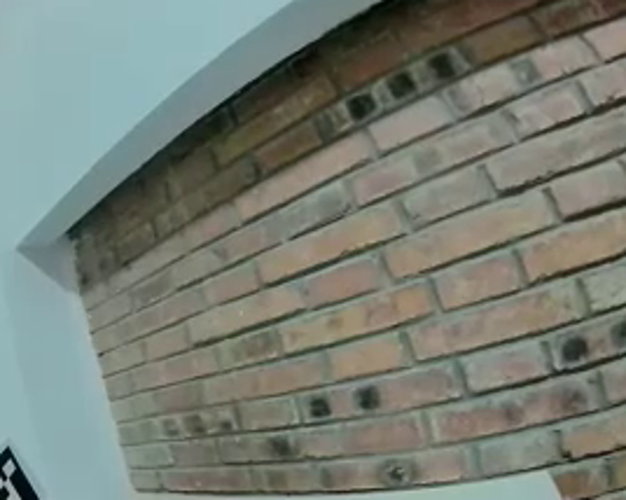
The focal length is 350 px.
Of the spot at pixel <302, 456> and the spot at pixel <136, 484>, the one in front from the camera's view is the spot at pixel <302, 456>.
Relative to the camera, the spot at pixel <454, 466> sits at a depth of 47 centimetres.
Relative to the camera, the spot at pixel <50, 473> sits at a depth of 48 centimetres.
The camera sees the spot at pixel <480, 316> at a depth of 50 centimetres.
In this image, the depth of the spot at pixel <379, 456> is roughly 50 centimetres.
